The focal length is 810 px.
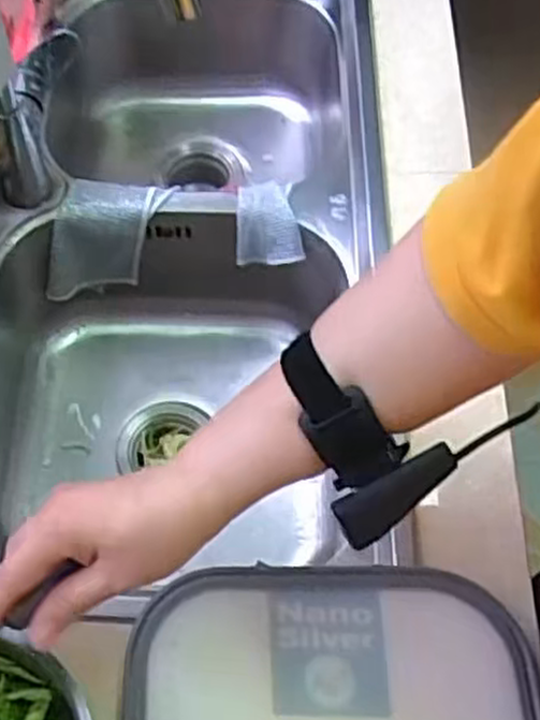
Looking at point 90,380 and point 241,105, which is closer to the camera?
point 90,380

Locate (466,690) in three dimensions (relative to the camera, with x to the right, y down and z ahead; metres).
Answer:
(0.127, 0.220, 0.559)

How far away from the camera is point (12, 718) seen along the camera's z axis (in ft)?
1.708

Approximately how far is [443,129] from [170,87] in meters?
0.350

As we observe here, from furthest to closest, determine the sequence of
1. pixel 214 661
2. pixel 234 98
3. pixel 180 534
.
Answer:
pixel 234 98 > pixel 214 661 > pixel 180 534

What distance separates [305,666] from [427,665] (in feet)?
0.270

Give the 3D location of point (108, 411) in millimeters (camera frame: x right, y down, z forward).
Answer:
(-174, 56, 854)

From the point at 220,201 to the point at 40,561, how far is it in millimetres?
464

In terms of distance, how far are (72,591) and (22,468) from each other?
0.403m

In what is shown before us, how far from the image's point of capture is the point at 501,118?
142.2 cm

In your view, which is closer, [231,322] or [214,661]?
[214,661]

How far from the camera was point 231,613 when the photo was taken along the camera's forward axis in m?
0.577

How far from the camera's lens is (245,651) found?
57.1cm

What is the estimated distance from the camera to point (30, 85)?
2.435ft

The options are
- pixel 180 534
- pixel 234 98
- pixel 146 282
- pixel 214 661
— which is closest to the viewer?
pixel 180 534

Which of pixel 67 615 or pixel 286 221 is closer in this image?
pixel 67 615

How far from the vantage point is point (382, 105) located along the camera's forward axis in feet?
2.767

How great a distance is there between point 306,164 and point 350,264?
0.934 ft

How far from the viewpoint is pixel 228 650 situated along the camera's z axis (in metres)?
0.570

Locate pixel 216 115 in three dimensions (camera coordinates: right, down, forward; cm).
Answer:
(-7.0, -30.7, 101.6)

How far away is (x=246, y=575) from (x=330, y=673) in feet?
0.279

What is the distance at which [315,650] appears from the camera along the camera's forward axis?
22.32 inches

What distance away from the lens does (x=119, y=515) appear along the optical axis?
1.377ft
